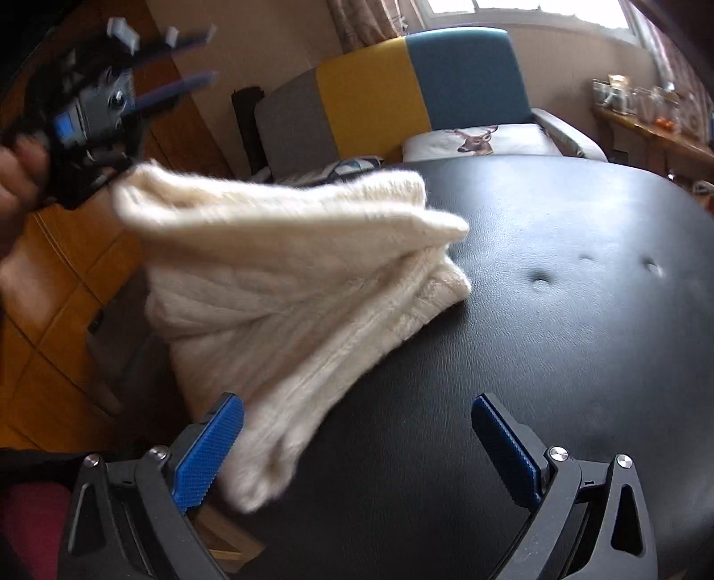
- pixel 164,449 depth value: 63 mm
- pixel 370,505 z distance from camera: 124 mm
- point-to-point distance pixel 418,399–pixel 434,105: 987 mm
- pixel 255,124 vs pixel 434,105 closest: pixel 434,105
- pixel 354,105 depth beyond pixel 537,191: 559 mm
